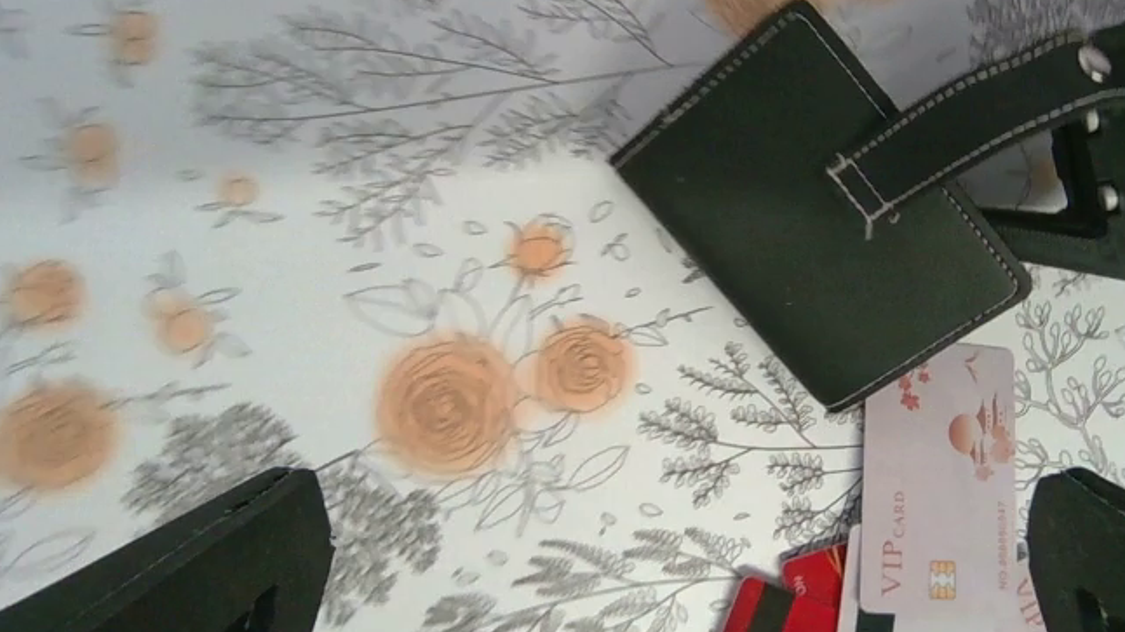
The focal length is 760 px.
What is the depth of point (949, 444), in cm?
24.9
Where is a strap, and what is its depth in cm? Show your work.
Location: (1035, 89)
Endpoints: (843, 191), (1102, 56)
Apparent span = √((1102 - 843)² + (191 - 56)²) = 292 px
True span ≈ 7.0 cm
Distance = focal length × true span / apparent span = 760 × 7.0 / 292 = 18.2 cm
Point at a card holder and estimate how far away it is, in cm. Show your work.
Location: (855, 298)
Endpoints: (704, 76), (936, 350)
Apparent span = √((936 - 704)² + (350 - 76)²) = 359 px
True span ≈ 10.1 cm
Distance = focal length × true span / apparent span = 760 × 10.1 / 359 = 21.4 cm
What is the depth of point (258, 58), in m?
0.23
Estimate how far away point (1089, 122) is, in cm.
19.1
